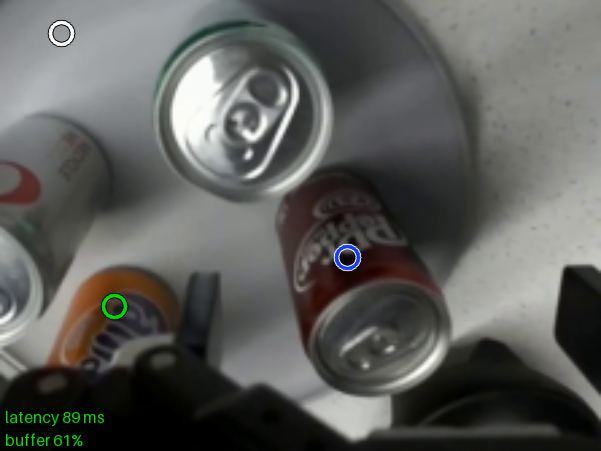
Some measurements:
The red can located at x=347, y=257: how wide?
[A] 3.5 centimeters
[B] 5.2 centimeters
B
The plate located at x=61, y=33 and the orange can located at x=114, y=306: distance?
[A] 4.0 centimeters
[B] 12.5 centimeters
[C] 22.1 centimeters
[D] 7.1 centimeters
B
